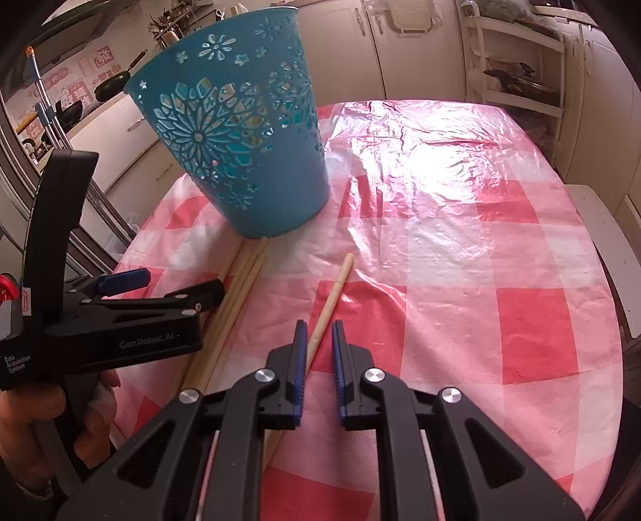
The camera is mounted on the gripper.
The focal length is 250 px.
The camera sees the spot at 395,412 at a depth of 0.060 m.
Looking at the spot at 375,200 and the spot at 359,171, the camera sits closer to the spot at 375,200.
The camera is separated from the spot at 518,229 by 0.132 m.
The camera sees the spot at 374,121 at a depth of 0.278 m.
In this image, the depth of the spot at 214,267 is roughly 0.190 m.
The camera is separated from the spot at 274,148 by 0.135 m.
